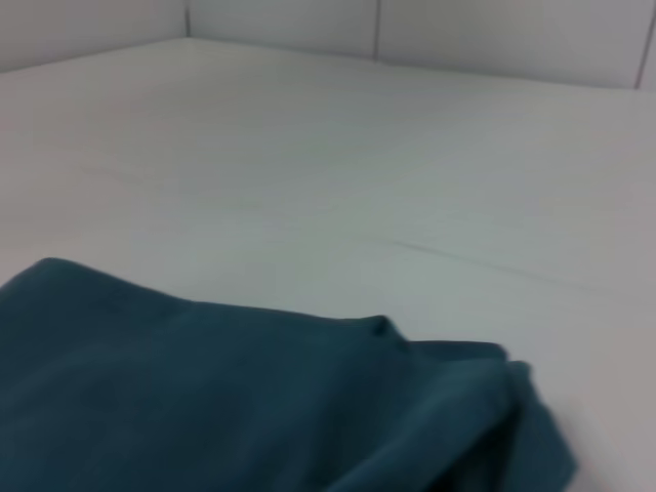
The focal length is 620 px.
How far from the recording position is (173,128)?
26.60 inches

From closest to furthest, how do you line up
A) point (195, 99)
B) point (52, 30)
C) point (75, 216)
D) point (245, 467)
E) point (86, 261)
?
point (245, 467), point (86, 261), point (75, 216), point (195, 99), point (52, 30)

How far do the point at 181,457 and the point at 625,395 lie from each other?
206 mm

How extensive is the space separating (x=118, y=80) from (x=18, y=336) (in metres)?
0.646

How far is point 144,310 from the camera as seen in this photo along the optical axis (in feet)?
1.066

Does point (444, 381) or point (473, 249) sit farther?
point (473, 249)

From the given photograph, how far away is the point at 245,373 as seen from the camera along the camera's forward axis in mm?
279

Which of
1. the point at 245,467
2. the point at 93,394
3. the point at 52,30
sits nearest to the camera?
the point at 245,467

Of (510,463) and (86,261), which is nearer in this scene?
(510,463)

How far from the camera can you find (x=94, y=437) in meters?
0.244

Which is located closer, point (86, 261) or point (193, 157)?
point (86, 261)

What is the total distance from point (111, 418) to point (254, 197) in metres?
0.283

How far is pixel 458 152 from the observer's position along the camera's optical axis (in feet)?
2.037

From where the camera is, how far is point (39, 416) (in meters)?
0.252

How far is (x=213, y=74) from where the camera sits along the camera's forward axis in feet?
3.023

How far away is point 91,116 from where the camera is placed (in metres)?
0.708

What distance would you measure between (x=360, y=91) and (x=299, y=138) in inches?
8.75

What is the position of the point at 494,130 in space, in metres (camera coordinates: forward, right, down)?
(0.689, 0.177, -0.131)

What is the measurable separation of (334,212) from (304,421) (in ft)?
0.830

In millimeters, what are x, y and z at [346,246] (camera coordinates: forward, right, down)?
(436, 9, -2)

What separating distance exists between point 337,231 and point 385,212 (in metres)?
0.051

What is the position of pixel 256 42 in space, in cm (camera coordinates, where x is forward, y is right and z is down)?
(112.0, -13.8, -37.1)

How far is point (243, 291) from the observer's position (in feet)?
1.249
